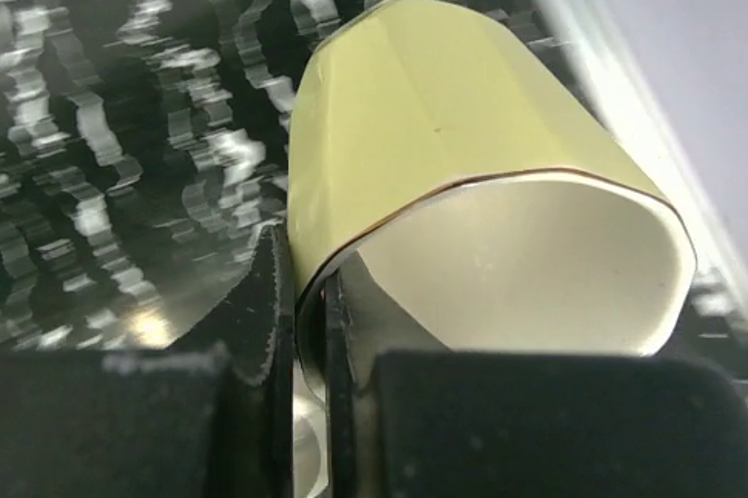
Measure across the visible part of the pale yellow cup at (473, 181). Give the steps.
Actual size ≈ 9.7 cm
Edges: (290, 131), (690, 242)
Size in pixels = √((690 − 290)² + (242 − 131)²) = 415 px
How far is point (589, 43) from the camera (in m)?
0.458
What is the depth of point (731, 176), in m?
0.428
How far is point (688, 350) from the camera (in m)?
0.455
